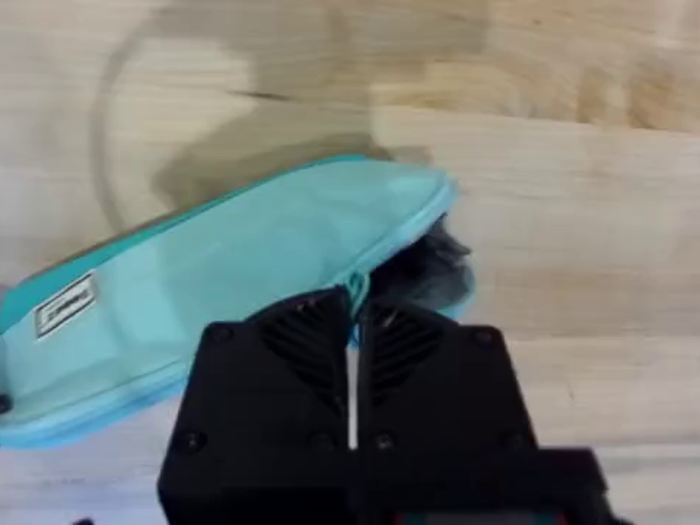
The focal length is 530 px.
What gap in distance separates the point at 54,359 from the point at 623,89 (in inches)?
13.05

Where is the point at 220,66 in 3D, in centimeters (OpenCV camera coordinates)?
(-6.4, -9.8, 26.5)

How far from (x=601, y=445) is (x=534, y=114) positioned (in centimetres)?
24.8

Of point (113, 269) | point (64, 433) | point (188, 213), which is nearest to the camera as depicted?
point (64, 433)

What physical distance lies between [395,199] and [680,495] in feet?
1.236

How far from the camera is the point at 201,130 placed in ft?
0.892

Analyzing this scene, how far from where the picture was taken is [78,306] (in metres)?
0.238

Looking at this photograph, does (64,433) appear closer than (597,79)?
Yes

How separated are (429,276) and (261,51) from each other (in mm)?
140

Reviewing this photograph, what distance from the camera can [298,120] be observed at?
28.0 cm

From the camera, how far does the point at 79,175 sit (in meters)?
0.267

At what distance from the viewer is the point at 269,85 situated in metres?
0.272

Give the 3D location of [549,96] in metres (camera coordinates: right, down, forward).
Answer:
(0.113, -0.094, 0.303)

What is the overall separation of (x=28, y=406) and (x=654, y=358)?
380 millimetres

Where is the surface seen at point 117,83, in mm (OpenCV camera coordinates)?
(-113, -87, 258)

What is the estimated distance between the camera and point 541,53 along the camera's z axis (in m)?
0.294

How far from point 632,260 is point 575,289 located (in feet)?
0.139

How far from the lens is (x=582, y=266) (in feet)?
1.118

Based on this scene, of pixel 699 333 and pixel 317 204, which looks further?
pixel 699 333

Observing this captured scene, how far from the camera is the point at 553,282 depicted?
34.0cm

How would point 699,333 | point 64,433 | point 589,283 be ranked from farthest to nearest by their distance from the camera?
point 699,333
point 589,283
point 64,433

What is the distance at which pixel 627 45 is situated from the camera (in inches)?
11.90

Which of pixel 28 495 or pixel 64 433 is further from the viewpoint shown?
pixel 28 495
